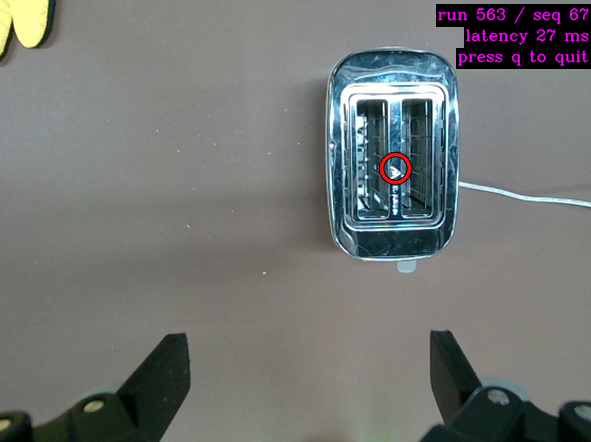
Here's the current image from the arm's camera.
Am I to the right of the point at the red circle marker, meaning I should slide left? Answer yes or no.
No.
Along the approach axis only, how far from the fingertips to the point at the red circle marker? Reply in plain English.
To be level with the point at the red circle marker, the gripper must still advance 32 cm.
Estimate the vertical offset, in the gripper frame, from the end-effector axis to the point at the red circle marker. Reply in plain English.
In the tool frame, the up-or-down offset from the tool line to the point at the red circle marker is 5 cm up.
